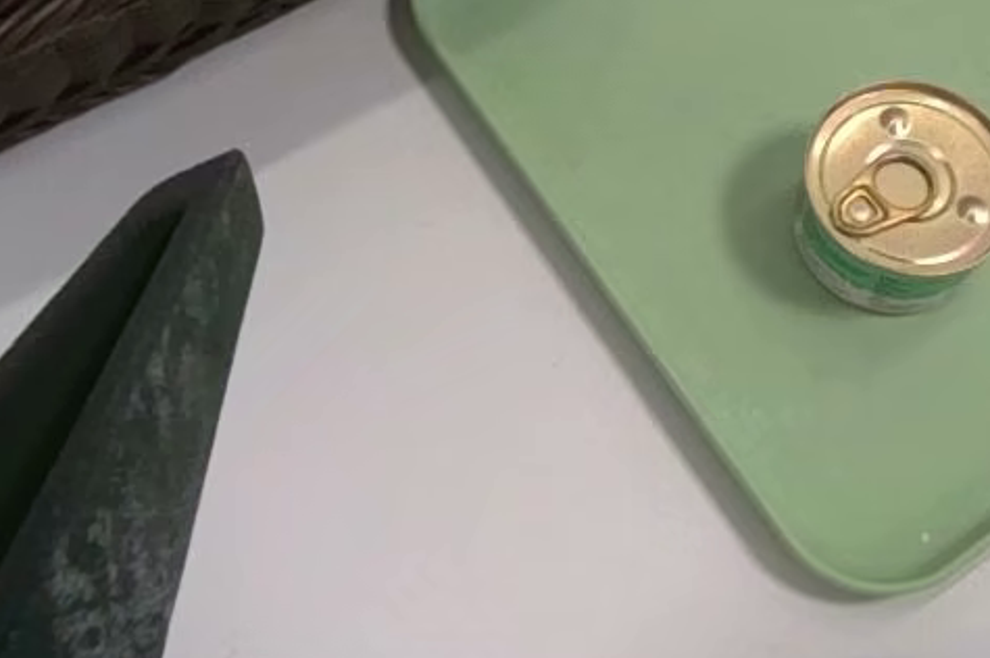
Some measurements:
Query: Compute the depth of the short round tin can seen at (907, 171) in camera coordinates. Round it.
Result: 41 cm.
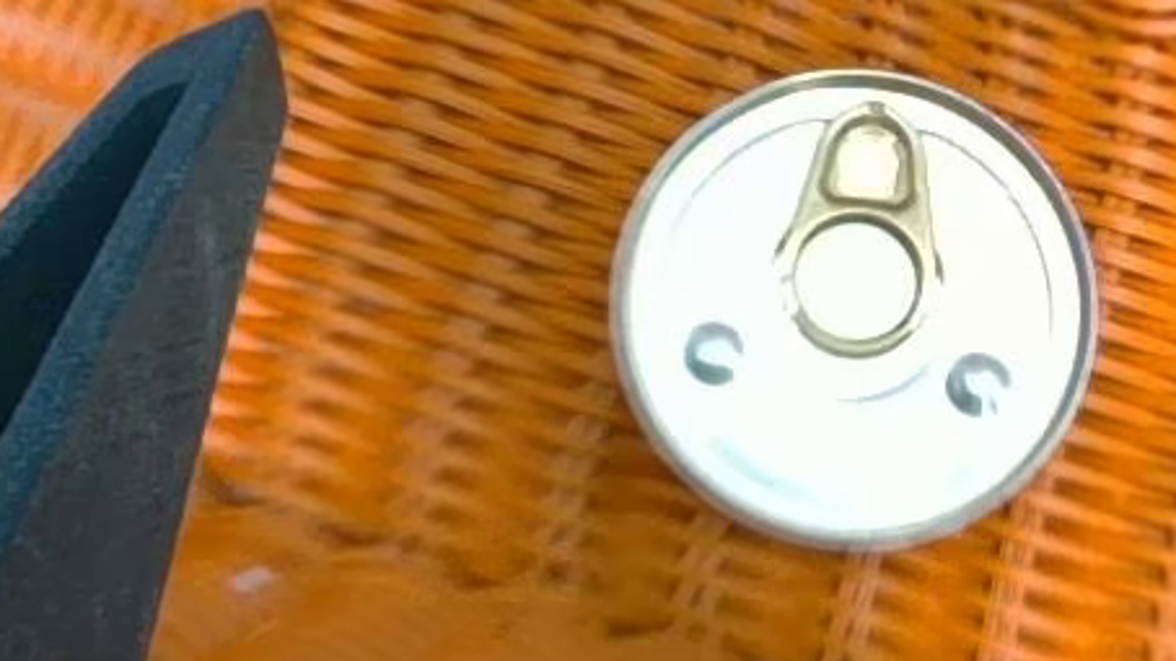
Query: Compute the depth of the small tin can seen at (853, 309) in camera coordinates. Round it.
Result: 24 cm.
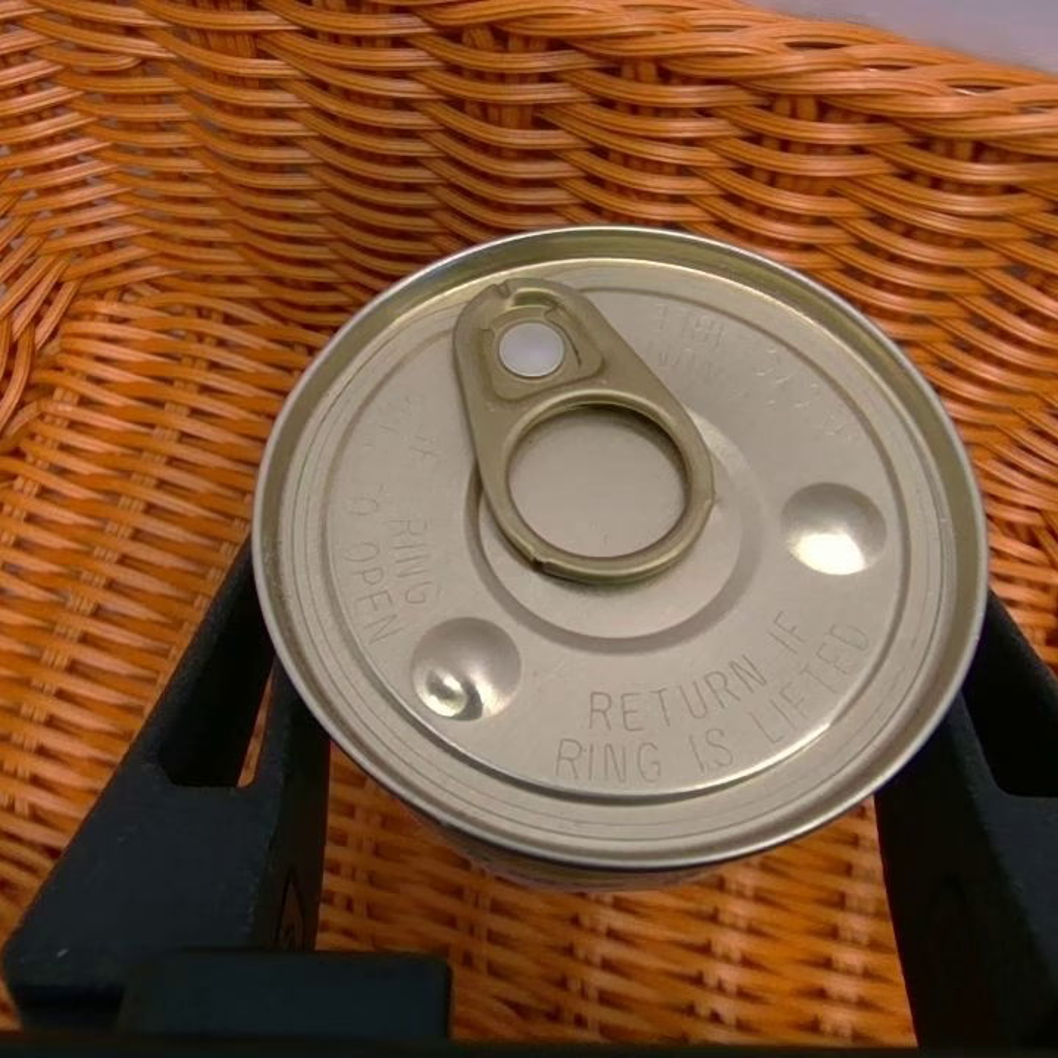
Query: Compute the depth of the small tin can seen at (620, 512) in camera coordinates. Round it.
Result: 9 cm.
